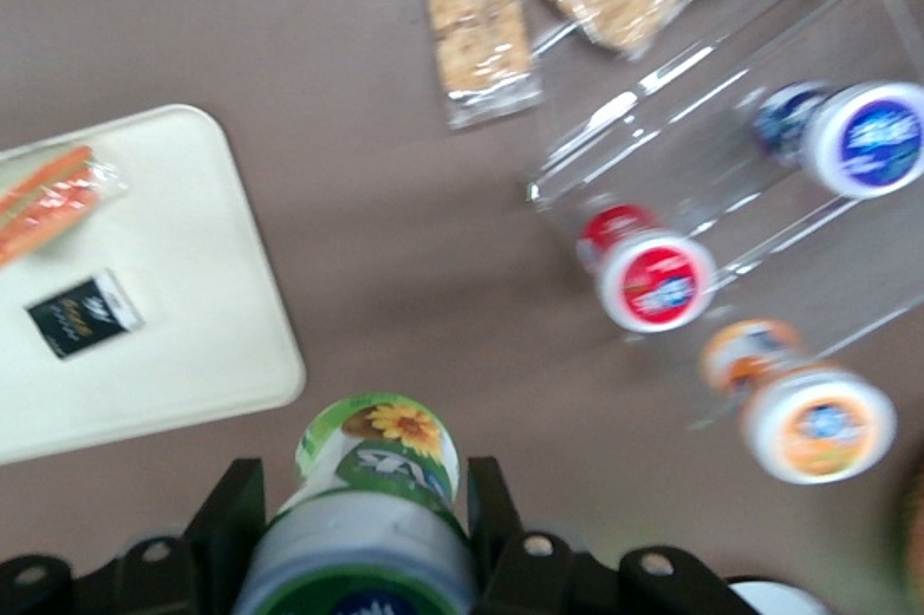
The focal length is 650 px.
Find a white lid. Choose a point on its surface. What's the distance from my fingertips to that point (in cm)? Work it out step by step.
Where the fingertips would meet: at (369, 482), depth ≈ 15.5 cm
White lid: at (862, 126), depth ≈ 31.4 cm
Ahead = object depth - fingertip depth = 31.4 - 15.5 = 15.9 cm
Right of the fingertips ≈ 23.2 cm
Down from the fingertips ≈ -11.9 cm
Total distance = √(ahead² + right² + down²) = √(15.9² + 23.2² + (-11.9)²) = 30.5 cm
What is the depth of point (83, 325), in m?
0.539
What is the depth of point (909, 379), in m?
0.532
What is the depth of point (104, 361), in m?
0.574
